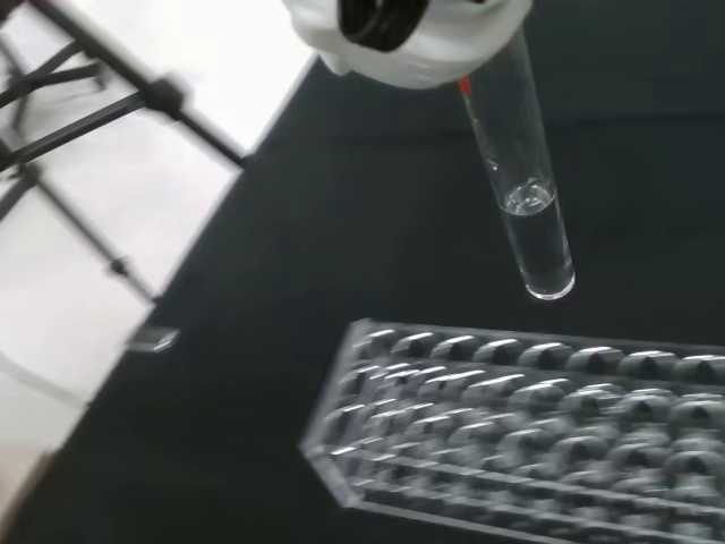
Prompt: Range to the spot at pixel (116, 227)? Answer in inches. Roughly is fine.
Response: 74

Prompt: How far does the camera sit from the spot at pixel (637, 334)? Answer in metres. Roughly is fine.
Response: 0.42

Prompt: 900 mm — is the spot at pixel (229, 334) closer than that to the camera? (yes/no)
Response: yes

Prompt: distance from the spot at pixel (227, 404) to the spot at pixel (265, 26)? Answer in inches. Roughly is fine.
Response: 74

